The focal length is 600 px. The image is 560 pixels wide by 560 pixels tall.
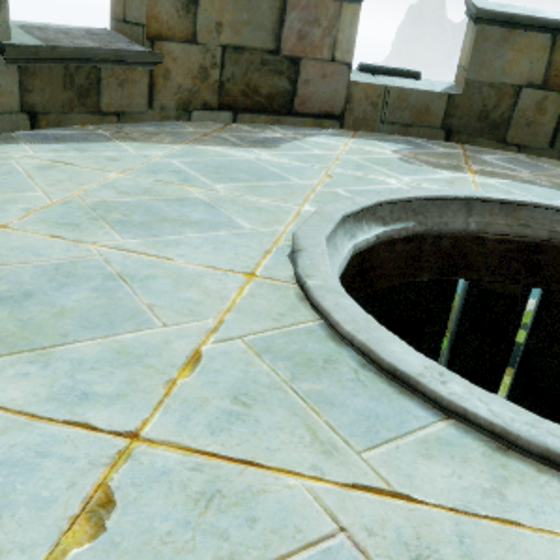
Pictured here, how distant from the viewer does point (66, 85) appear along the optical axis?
508 centimetres

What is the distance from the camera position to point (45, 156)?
13.9 ft

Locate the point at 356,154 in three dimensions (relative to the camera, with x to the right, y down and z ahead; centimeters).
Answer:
(74, -118, 569)

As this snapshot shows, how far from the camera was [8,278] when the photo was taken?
2.45 meters

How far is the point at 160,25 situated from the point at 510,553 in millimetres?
5353

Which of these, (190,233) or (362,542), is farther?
(190,233)

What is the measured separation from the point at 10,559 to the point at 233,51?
5631 mm

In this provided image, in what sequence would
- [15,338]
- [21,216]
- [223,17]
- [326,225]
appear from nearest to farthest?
1. [15,338]
2. [21,216]
3. [326,225]
4. [223,17]

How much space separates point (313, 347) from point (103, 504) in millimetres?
998

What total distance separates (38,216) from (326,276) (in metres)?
1.53

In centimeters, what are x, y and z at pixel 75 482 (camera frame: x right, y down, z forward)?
(-49, 49, 146)

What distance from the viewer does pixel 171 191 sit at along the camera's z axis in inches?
150

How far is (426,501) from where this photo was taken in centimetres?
151

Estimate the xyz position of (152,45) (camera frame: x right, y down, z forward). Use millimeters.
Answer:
(-1129, -2100, 5587)

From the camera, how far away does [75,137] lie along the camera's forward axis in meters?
4.87

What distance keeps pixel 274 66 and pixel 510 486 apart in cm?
555

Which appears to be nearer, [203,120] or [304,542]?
[304,542]

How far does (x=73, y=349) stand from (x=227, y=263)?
995mm

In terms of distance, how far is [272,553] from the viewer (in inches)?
51.8

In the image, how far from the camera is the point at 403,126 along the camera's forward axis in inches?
276

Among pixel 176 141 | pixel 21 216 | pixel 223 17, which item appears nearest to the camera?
pixel 21 216

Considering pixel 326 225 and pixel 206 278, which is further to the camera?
pixel 326 225

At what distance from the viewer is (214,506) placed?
143 cm
